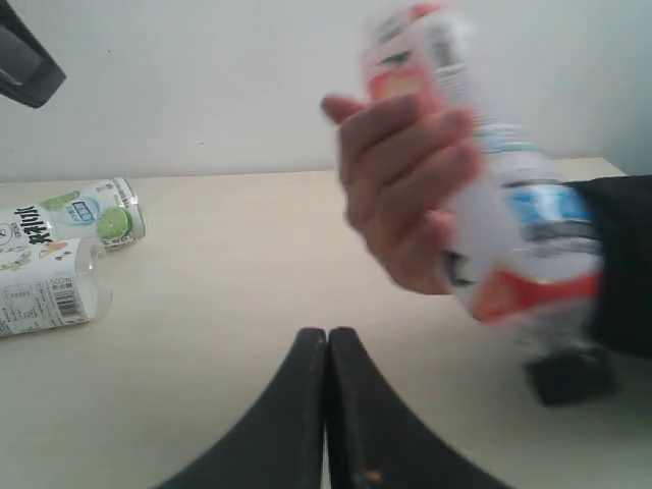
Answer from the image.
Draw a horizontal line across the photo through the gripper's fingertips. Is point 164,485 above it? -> no
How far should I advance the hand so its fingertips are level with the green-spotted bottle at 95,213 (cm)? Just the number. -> 33.9
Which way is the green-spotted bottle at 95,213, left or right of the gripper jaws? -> left
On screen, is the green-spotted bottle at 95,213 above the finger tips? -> yes
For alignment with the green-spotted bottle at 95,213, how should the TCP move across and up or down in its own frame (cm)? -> left: 20.7, then down: 7.7
